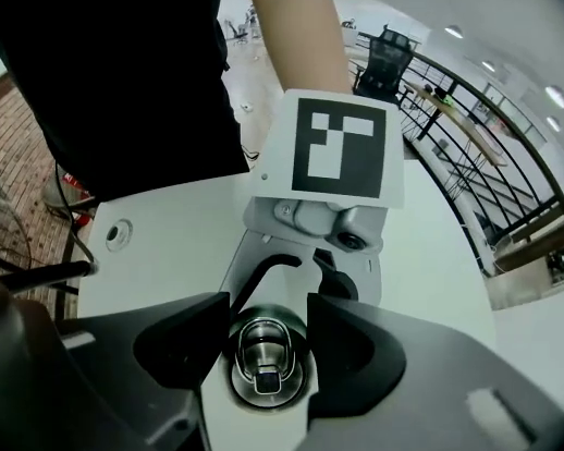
The spot at pixel (408, 113) — depth in metres? Roughly is fine. Reply in plain English. -> I'd say 1.66 meters.
camera to the spot at pixel (186, 245) longer than camera to the spot at pixel (241, 287)? (yes/no) -> yes
Give me the depth of the spot at pixel (411, 244). In metres, please. Roughly is fine. Reply in plain English. -> Close to 0.26 meters.
How far are the spot at pixel (411, 244) and the spot at pixel (381, 194) from each other in metres? Roughly is fine. Reply in plain English. -> The distance is about 0.24 meters.
Distance, the spot at pixel (186, 245) to the spot at pixel (241, 287) in metres? Roughly is fine. Reply in plain English. -> Roughly 0.17 meters.
What's the distance from my viewpoint to the spot at pixel (304, 248) in metres? Roughly is fine. Reply in plain English. -> Depth: 0.12 meters.
